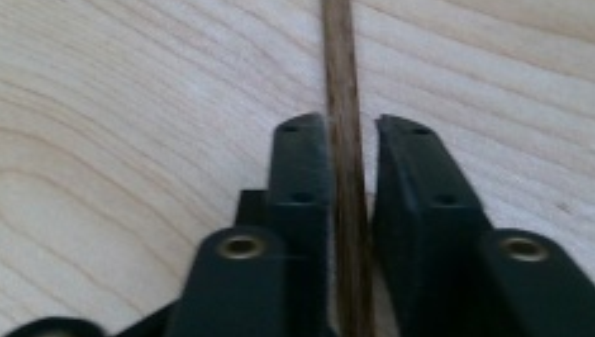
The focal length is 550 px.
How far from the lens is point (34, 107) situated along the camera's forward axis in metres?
0.125

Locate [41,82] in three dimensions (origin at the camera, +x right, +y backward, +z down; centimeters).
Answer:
(-5.9, -12.8, -2.0)

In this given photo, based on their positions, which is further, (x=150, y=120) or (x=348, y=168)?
(x=150, y=120)

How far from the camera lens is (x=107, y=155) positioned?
121 mm

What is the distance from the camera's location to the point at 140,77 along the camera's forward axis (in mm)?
128

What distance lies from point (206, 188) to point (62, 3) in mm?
63

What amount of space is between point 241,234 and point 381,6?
83 mm

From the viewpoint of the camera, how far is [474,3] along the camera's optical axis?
13.6 cm

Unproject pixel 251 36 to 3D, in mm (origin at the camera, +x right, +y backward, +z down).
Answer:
(-11, -132, -32)

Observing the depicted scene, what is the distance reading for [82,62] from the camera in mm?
130

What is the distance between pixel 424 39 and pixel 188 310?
0.311 ft

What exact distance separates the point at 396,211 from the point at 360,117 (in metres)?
0.036

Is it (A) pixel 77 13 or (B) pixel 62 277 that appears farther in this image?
(A) pixel 77 13

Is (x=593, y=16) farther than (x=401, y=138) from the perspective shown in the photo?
Yes

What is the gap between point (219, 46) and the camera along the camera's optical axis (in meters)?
0.131

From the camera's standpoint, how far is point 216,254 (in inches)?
2.79

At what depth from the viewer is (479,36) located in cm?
13.2
